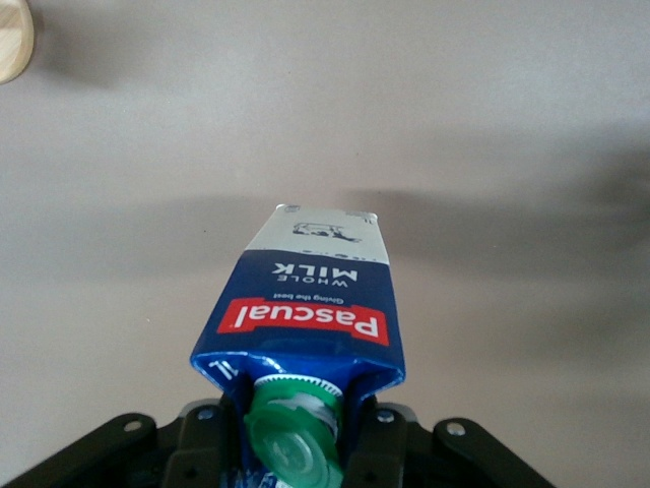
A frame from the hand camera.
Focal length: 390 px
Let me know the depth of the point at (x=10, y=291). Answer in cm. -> approximately 52.0 cm
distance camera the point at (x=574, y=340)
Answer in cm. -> approximately 50.8 cm
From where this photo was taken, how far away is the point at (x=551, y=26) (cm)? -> approximately 40.0 cm
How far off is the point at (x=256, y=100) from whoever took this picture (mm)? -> approximately 434 mm
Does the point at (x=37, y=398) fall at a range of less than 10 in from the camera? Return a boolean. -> false
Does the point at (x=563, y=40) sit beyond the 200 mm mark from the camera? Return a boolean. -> true
